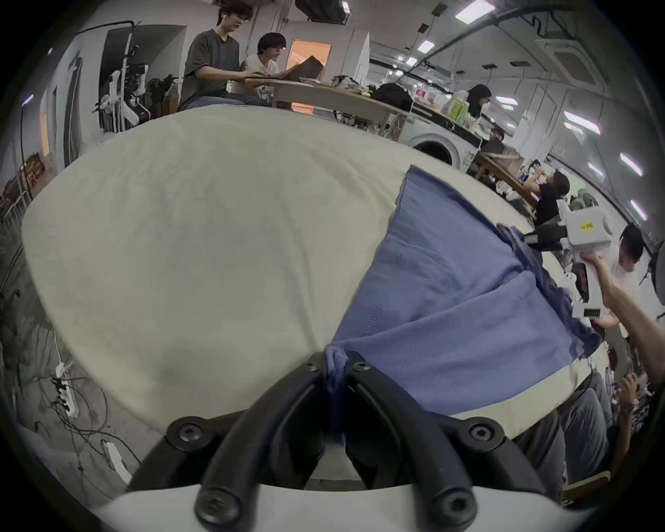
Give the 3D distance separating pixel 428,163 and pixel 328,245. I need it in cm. Looks like 68.2 cm.
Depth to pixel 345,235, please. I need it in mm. About 177 mm from the camera.
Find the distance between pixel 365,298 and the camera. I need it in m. Its depth is about 0.137 m.
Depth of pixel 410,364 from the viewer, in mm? Estimated at 116 mm.
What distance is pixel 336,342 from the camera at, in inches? Roughly 4.6 in.
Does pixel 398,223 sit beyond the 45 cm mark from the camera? No.
